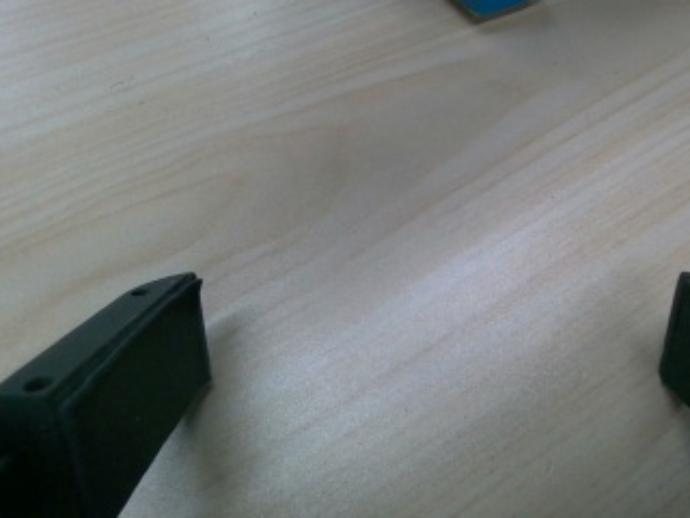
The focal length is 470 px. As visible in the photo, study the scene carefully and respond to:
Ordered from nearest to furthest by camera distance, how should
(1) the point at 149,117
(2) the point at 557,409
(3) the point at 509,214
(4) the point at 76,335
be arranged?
(4) the point at 76,335, (2) the point at 557,409, (3) the point at 509,214, (1) the point at 149,117

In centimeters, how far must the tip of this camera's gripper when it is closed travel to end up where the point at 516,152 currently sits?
4.5

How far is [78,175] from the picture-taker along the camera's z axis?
129 millimetres

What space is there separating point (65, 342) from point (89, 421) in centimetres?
1.3

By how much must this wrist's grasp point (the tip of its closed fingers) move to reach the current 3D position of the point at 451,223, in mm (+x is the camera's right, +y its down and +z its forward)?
(7, -16, 1)

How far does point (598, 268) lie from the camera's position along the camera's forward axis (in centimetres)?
10.5

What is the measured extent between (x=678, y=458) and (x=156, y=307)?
0.10 m

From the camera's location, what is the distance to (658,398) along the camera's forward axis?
3.60 inches

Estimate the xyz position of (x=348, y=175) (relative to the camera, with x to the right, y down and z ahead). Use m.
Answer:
(0.001, -0.022, 0.122)

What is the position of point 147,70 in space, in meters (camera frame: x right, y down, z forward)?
(-0.058, -0.056, 0.145)

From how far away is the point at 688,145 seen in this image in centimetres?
11.8

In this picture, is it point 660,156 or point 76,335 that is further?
point 660,156

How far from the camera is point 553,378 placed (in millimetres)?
95

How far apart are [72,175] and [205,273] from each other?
4.9 centimetres

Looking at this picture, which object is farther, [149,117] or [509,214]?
[149,117]

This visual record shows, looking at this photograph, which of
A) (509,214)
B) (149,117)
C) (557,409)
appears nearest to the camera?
(557,409)

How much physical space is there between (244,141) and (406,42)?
5.9cm

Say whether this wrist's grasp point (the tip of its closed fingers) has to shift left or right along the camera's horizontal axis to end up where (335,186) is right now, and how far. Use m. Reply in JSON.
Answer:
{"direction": "left", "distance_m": 0.022}

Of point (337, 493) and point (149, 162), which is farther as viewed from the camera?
point (149, 162)

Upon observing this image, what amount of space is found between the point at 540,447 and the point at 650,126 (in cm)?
9.3

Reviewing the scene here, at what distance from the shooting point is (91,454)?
0.200ft

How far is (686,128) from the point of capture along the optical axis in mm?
121

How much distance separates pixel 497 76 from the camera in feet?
0.44

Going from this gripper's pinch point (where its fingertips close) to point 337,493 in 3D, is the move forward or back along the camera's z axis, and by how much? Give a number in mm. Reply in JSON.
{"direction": "back", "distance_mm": 22}

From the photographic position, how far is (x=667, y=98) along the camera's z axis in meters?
0.13

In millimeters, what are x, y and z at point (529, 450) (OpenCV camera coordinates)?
(37, 38, 90)

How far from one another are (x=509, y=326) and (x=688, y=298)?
0.118ft
